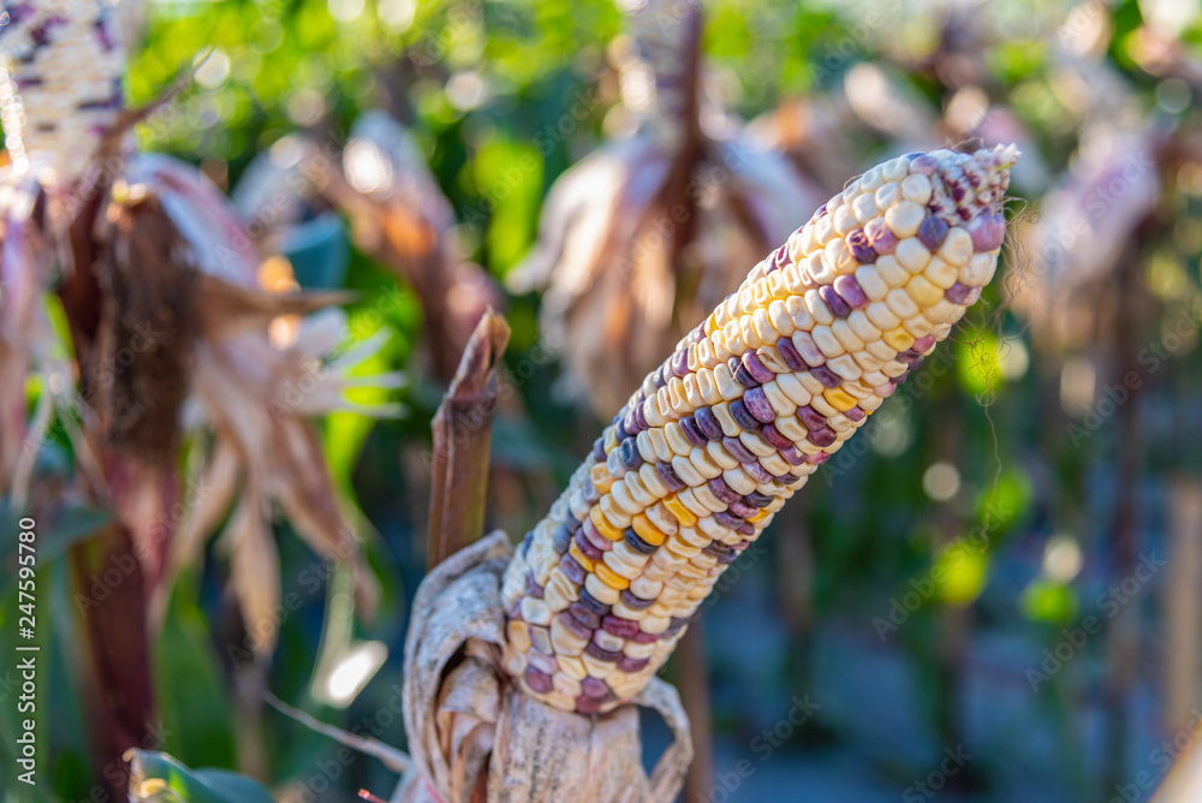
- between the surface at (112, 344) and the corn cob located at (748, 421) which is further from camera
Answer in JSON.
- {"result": "surface at (112, 344)"}
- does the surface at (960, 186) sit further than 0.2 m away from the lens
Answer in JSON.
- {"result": true}
